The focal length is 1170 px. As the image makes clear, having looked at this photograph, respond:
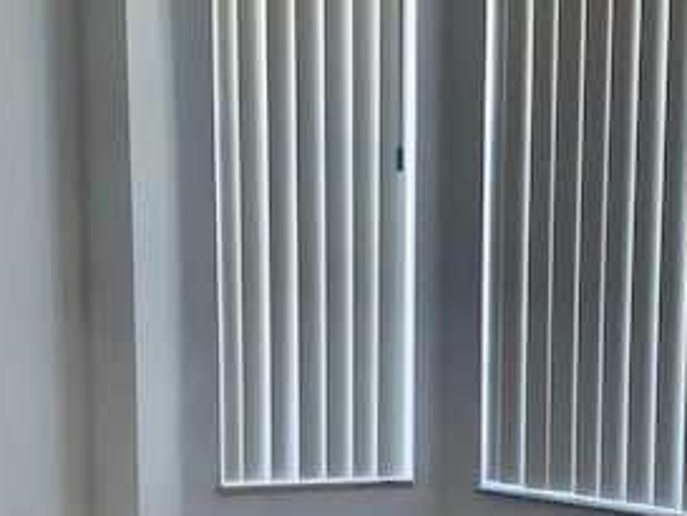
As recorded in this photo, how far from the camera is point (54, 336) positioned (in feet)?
9.66

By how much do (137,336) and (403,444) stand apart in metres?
0.76

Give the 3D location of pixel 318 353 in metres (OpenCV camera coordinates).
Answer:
(-0.06, 0.25, 3.06)

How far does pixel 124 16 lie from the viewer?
114 inches

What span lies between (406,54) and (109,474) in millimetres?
1318

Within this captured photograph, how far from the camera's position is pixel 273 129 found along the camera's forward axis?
3.05 m

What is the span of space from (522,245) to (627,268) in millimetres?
289

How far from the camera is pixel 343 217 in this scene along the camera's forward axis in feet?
10.0

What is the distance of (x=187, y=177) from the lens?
9.88 ft

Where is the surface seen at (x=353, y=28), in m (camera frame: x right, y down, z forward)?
(0.03, -0.58, 3.05)

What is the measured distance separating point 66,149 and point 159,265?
0.36 m

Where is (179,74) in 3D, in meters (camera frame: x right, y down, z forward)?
(-0.41, -0.45, 3.01)

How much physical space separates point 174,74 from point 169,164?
0.74 ft

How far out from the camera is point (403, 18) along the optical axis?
307 centimetres

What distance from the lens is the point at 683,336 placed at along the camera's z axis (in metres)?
2.71

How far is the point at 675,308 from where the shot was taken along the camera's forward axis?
272 centimetres

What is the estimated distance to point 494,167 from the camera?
3006 millimetres

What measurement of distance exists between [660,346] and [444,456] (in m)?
0.68
